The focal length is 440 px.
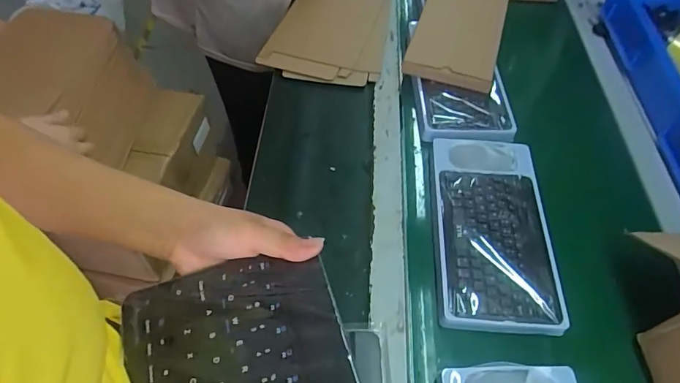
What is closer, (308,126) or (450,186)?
(450,186)

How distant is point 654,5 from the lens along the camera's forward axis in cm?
107.8

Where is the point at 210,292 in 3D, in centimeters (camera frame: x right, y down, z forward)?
(-9.4, 7.3, 31.8)

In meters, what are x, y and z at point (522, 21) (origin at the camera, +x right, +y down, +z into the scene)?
(0.507, -0.472, 1.217)

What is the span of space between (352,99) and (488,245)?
0.389m

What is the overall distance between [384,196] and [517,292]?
248mm

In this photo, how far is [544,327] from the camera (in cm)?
58.5

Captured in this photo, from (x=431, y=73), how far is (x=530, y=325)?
51.0 centimetres

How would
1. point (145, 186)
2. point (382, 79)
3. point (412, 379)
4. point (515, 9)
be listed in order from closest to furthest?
point (145, 186) < point (412, 379) < point (382, 79) < point (515, 9)

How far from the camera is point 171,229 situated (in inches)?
12.53

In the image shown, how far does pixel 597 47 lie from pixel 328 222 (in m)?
0.882

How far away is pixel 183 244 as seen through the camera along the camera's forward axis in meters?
0.322

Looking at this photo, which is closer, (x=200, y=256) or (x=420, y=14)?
(x=200, y=256)

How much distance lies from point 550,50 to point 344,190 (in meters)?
0.921

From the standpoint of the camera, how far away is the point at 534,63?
4.354 feet

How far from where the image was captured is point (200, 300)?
0.316 m

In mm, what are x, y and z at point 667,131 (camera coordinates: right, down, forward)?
(603, -110, 808)

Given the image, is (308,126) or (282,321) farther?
(308,126)

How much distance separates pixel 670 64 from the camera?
812mm

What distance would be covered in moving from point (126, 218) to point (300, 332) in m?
0.154

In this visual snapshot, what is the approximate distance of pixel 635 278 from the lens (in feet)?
1.899

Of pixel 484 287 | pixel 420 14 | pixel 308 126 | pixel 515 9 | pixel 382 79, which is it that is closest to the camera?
pixel 484 287

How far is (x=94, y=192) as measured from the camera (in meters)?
0.322
